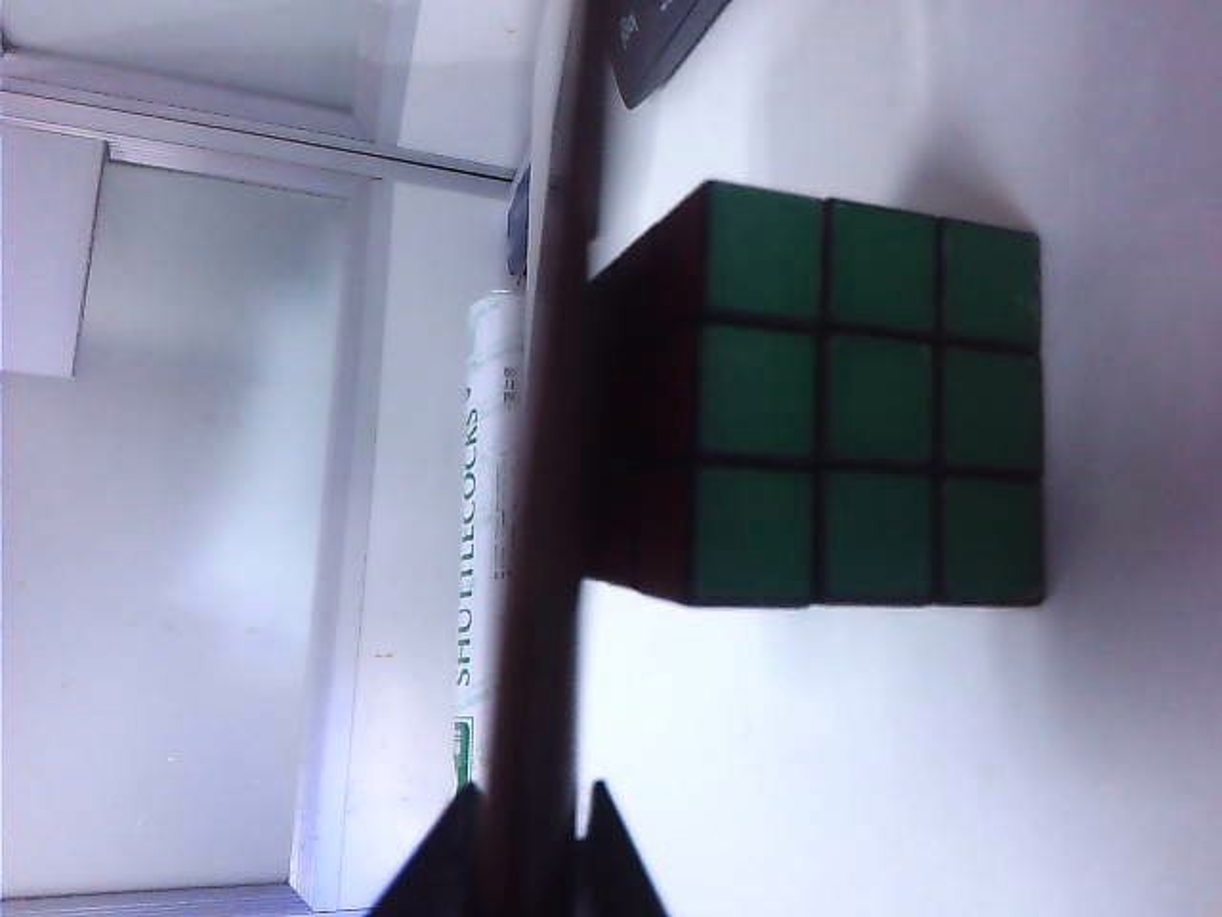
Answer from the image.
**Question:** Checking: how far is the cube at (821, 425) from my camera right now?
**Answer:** 0.120 meters

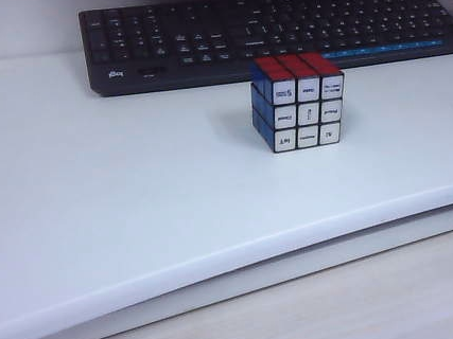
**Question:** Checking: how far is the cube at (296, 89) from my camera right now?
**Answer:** 0.355 meters

